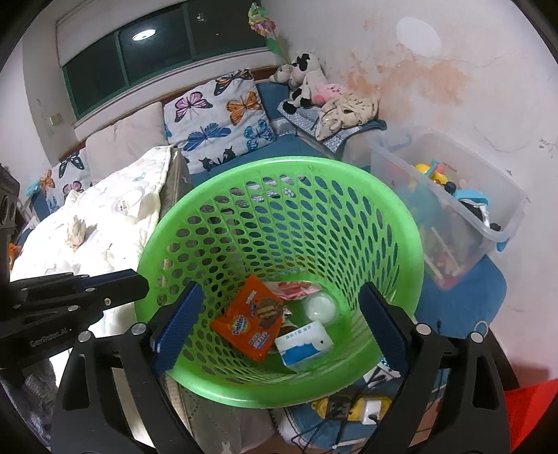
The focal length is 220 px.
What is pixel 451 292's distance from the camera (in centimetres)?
40.0

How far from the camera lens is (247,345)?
0.832 feet

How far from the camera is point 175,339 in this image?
7.2cm

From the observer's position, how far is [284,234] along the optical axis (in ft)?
1.14

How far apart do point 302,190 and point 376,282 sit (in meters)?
0.15

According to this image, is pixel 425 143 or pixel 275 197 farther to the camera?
pixel 425 143

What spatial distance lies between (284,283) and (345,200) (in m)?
0.20

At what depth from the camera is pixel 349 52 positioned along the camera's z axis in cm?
74.2

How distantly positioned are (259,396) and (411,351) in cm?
9.0

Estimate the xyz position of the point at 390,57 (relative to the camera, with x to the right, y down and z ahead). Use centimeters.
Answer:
(42.6, -64.9, 55.8)

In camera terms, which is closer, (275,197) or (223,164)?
(275,197)

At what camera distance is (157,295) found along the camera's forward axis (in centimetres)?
17.9

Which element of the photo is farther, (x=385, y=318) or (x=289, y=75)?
(x=289, y=75)

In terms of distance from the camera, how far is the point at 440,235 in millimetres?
388

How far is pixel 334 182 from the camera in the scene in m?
0.25

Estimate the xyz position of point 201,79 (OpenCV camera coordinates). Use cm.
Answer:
(-69.8, -128.2, 148.2)

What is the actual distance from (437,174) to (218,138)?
1.02 metres
